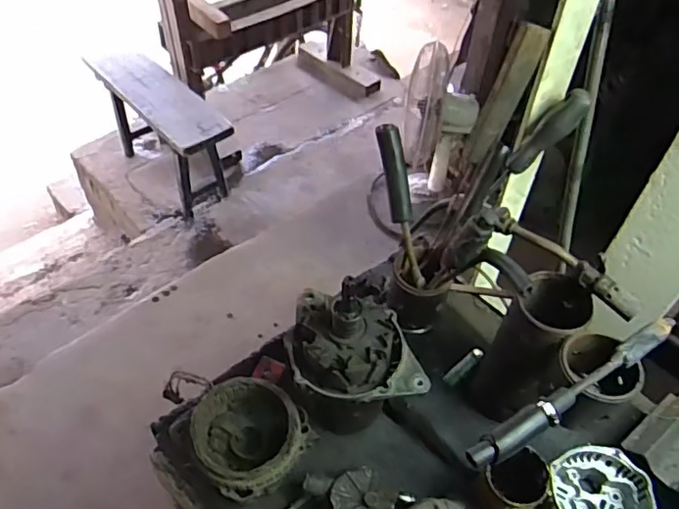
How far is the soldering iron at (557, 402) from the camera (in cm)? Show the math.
Edge pixels: (470, 463), (676, 324)
Physical size across the line of sight ≈ 24.9 cm
Apparent size = sqrt((676 - 470)^2 + (463 - 324)^2) = 249 px
Focal length ≈ 560 px
Depth = focal length * physical size / apparent size = 560 * 24.9 / 249 = 56.0 cm
